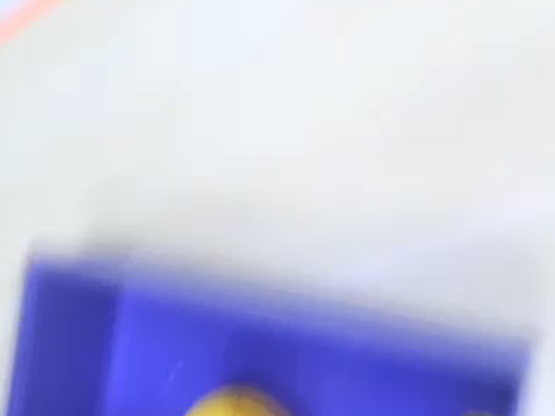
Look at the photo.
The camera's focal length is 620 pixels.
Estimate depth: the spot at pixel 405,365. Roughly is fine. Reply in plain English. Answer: 25 cm.
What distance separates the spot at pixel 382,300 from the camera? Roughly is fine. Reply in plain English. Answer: Roughly 26 cm.
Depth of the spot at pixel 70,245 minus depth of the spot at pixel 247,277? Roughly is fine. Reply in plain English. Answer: The spot at pixel 70,245 is 5 cm farther back.
